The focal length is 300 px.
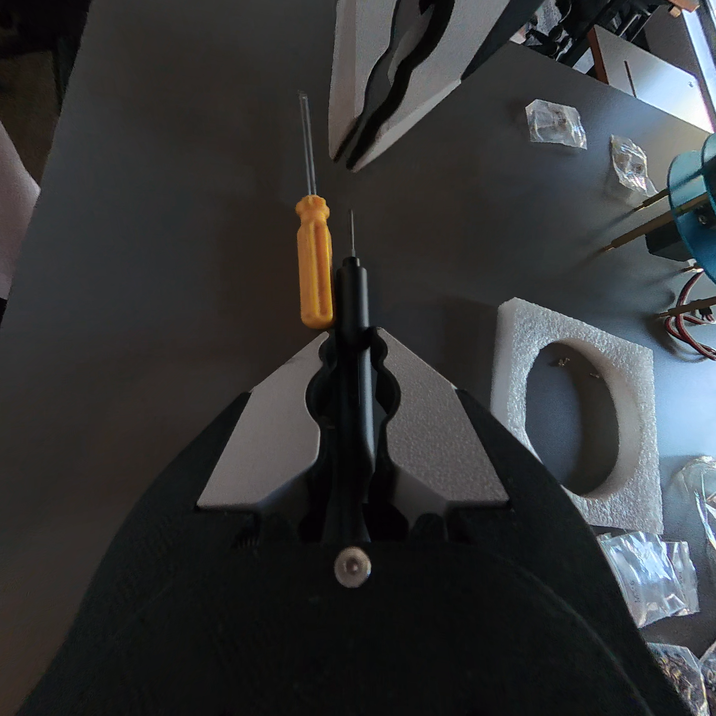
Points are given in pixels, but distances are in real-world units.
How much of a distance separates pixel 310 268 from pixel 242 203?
55 mm

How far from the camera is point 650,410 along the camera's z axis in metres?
0.195

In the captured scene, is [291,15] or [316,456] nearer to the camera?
[316,456]

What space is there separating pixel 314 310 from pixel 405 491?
3.72 inches

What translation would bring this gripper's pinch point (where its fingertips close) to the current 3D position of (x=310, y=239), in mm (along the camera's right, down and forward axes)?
(-22, -45, -5)

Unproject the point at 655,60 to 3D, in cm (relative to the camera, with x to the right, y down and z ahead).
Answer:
(151.0, -151.2, 152.6)

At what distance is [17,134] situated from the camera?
1.070 meters

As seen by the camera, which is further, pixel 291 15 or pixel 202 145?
pixel 291 15

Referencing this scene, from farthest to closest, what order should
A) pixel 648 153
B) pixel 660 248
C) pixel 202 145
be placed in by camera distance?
1. pixel 648 153
2. pixel 660 248
3. pixel 202 145

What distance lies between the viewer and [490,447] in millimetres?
76

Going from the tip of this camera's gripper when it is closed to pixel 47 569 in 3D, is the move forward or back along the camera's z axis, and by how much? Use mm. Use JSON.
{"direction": "back", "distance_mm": 47}

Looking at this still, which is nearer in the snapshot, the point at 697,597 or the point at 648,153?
the point at 697,597

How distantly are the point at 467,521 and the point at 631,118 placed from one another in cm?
43.6

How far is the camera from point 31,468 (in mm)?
111

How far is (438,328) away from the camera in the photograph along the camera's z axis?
0.177 metres

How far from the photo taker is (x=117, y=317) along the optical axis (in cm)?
12.9

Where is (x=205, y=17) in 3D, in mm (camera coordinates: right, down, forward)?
(-88, -197, 174)

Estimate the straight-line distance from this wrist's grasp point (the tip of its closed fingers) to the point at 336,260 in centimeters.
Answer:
4.4

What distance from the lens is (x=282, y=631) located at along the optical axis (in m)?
0.043

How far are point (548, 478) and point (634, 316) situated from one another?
0.244 m

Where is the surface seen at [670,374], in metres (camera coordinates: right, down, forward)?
(0.241, 0.013, 0.231)

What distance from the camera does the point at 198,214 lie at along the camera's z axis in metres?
0.149

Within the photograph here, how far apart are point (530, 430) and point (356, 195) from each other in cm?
17.6

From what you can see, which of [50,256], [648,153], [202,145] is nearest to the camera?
[50,256]

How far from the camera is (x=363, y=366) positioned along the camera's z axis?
0.142 meters

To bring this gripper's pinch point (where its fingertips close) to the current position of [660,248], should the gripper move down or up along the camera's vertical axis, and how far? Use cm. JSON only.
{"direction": "up", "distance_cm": 6.8}
